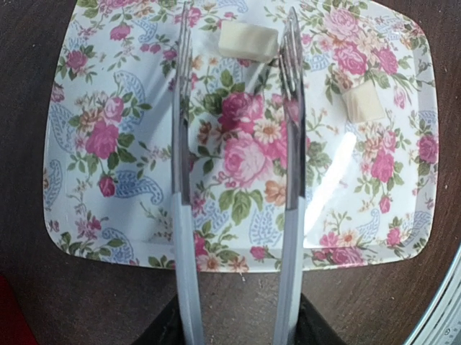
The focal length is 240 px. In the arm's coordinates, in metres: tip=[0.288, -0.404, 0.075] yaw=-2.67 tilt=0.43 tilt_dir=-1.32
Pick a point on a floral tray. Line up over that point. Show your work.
Floral tray: pixel (108, 175)
Going straight down, the gripper lands at: (231, 266)
Error right in the image ≈ -0.080 m
Error up in the image ≈ 0.055 m
Image right, in the arm's axes = (cos(yaw), sin(yaw)) = (cos(-2.67), sin(-2.67)) = (-0.891, -0.454)
Image up, in the arm's axes = (-sin(yaw), cos(yaw)) = (0.454, -0.891)
Move = error right * image right + error up * image up = -0.080 * (-0.891, -0.454) + 0.055 * (0.454, -0.891) = (0.096, -0.013) m
Target = tip + move = (0.288, -0.404) + (0.096, -0.013) = (0.384, -0.417) m
Distance to move = sqrt(0.096^2 + (-0.013)^2) = 0.097 m
Lined up to begin with (within 0.02 m)? 0.097 >= 0.02, so no
